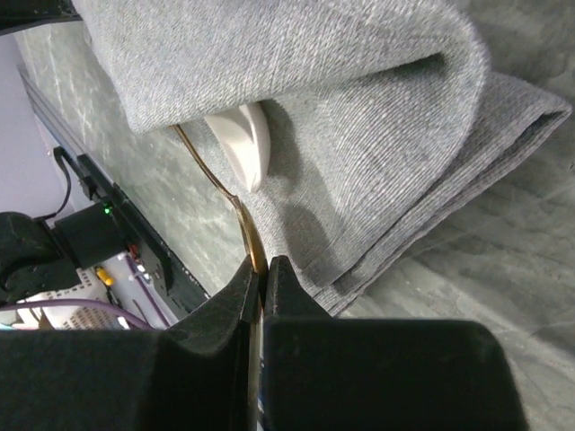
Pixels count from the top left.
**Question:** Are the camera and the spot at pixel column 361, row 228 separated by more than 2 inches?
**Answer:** Yes.

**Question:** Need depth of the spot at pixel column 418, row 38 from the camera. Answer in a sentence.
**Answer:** The camera sees the spot at pixel column 418, row 38 at a depth of 0.080 meters.

